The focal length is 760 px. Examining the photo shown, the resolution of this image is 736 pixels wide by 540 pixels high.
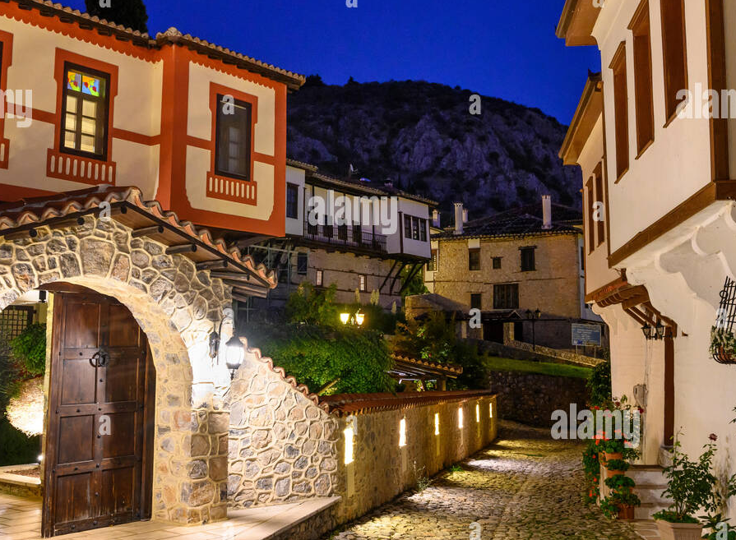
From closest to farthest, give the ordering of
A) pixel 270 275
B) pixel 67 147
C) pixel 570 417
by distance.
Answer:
pixel 270 275, pixel 67 147, pixel 570 417

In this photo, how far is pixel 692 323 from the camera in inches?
383

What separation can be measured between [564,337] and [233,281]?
3602cm

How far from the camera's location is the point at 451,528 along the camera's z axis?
11.6 meters

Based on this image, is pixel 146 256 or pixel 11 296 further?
pixel 146 256

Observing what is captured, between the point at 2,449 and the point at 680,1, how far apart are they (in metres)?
13.4

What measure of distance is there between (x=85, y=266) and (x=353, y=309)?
1790cm

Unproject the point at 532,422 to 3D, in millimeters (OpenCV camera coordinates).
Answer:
(7139, 6639, 33363)

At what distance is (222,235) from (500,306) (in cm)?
3232

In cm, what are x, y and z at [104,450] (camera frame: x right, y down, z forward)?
(-311, 214, 898)

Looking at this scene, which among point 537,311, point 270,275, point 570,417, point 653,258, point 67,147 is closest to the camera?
point 653,258

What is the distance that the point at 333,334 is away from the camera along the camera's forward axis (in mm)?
15433

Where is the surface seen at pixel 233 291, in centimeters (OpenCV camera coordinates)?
(-180, 29, 1016)

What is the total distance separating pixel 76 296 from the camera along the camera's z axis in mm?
8927

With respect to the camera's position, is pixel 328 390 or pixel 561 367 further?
pixel 561 367

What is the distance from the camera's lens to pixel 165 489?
909 centimetres

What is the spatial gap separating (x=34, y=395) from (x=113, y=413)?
3946mm

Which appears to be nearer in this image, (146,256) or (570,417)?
(146,256)

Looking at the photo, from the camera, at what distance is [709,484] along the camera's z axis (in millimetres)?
8540

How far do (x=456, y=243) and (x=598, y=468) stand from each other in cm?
3512

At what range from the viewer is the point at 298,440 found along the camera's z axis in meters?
11.0

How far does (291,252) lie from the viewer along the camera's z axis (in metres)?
32.8

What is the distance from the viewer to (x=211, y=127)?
14742 mm
